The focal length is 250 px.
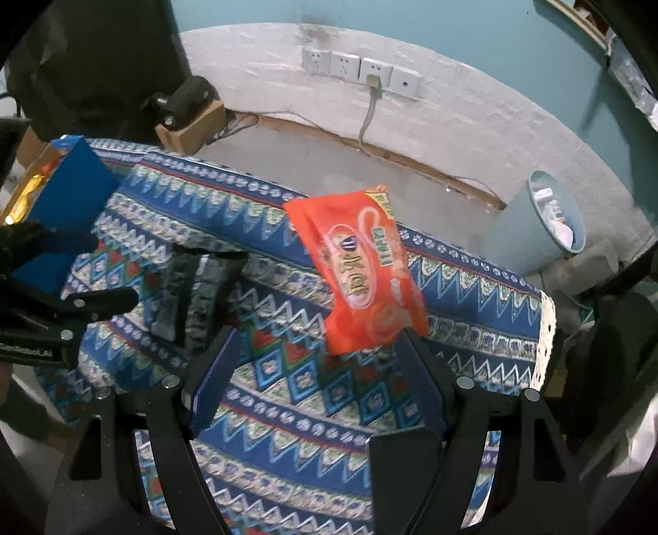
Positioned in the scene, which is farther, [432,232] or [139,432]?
[432,232]

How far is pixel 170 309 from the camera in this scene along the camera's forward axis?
20.8cm

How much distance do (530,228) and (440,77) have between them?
16.82 inches

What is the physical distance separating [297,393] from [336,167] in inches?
27.65

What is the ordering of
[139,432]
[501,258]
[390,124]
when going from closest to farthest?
1. [139,432]
2. [501,258]
3. [390,124]

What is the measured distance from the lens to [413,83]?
0.497m

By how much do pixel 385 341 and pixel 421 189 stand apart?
66.8cm

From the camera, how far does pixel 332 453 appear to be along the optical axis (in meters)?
0.190

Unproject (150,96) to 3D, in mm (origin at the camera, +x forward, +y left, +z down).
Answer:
(601, 598, -607)

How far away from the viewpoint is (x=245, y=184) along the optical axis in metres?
0.262

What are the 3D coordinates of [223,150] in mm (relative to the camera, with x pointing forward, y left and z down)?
(804, 340, -418)

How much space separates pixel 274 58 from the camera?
571 millimetres

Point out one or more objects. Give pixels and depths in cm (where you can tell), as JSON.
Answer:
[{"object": "orange snack packet", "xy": [361, 264], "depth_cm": 20.9}, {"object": "teal bin", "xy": [547, 217]}, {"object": "black packet", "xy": [193, 288], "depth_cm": 21.2}]

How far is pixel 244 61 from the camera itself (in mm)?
602

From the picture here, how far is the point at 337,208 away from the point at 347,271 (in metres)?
0.058

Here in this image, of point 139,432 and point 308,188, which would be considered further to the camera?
point 308,188

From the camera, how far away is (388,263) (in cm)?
21.0

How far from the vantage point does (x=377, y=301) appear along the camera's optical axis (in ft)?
0.667
